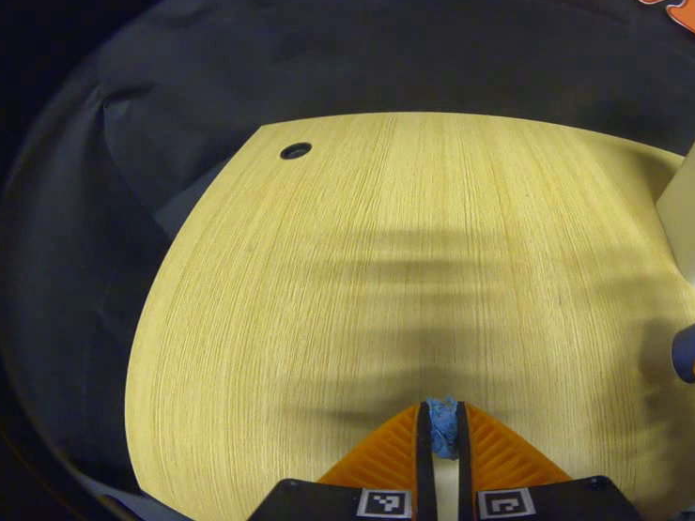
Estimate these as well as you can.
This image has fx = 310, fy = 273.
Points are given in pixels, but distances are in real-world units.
distance from pixel <378, 477> to pixel <481, 195> is roughly 29.4 centimeters
distance from pixel <382, 196> to pixel <440, 221> is roughly 7.1 centimeters
distance from pixel <245, 171> to pixel <388, 197> is roughly 23.0 centimeters
The range from the camera to pixel <388, 197> is 30.4 centimeters.
The estimated depth of pixel <382, 196> from the camera is 30.6 centimeters.
